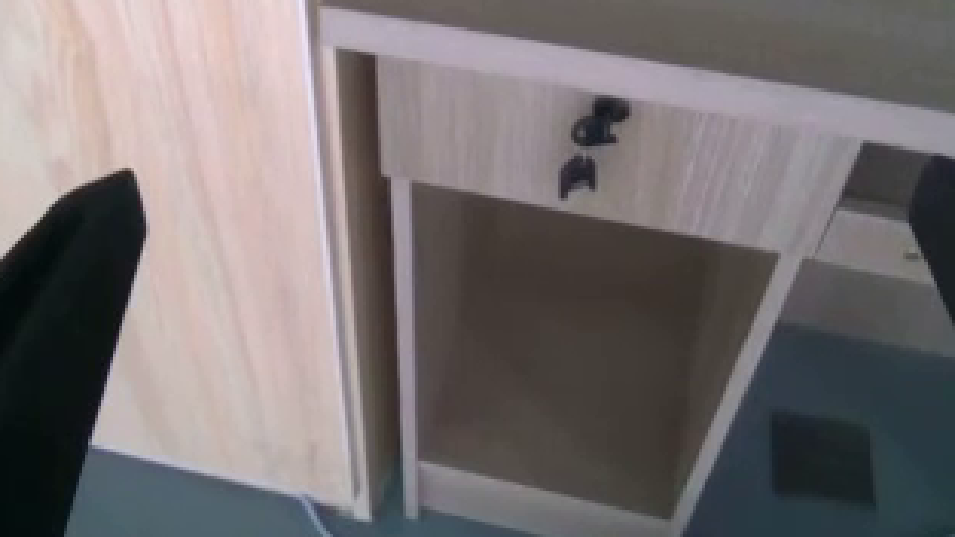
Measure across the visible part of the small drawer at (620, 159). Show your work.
Actual span ≈ 28.5 cm
Endpoints: (383, 114), (833, 200)
Span in the image = √((833 - 383)² + (200 - 114)²) = 458 px
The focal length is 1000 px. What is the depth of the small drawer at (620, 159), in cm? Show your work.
Depth = focal length × actual span / span in the image = 1000 × 28.5 / 458 = 62.2 cm
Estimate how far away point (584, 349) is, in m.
1.13
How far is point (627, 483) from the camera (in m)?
1.03
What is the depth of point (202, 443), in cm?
102.2
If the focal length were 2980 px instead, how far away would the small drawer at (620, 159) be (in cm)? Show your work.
Depth = focal length × actual span / span in the image = 2980 × 28.5 / 458 = 185.4 cm
